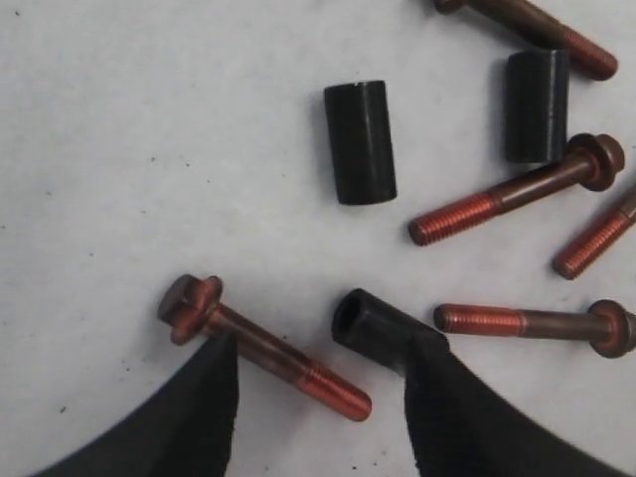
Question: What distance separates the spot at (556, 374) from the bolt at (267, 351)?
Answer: 116 millimetres

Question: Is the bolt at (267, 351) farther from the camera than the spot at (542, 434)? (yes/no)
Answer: yes

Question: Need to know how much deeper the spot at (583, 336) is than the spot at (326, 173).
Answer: 27 millimetres

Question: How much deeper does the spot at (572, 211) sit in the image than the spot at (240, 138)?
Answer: 37 millimetres

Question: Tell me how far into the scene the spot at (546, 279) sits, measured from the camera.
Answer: 178 millimetres

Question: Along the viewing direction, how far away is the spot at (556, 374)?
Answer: 186 millimetres

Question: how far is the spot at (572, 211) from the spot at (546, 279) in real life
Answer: 27 millimetres

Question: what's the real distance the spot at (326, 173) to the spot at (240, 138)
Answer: 28 millimetres

